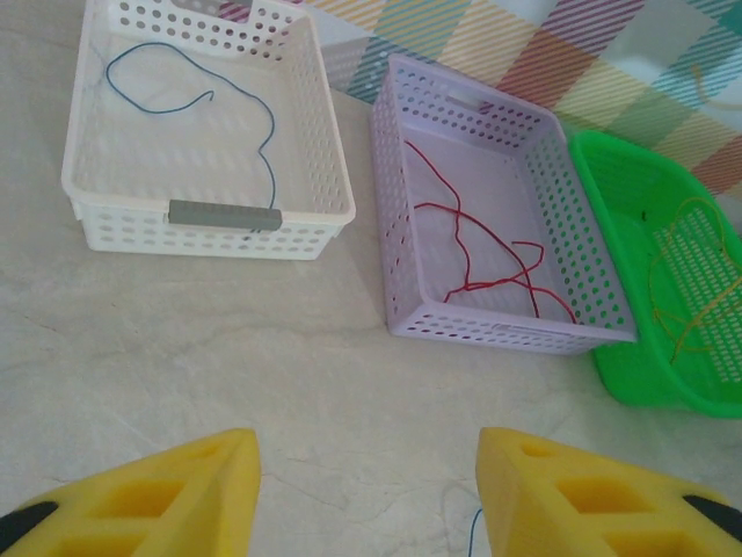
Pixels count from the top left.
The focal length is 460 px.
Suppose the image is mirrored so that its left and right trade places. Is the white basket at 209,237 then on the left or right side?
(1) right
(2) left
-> (1)
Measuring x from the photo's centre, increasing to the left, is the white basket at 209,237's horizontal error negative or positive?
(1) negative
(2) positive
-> (2)
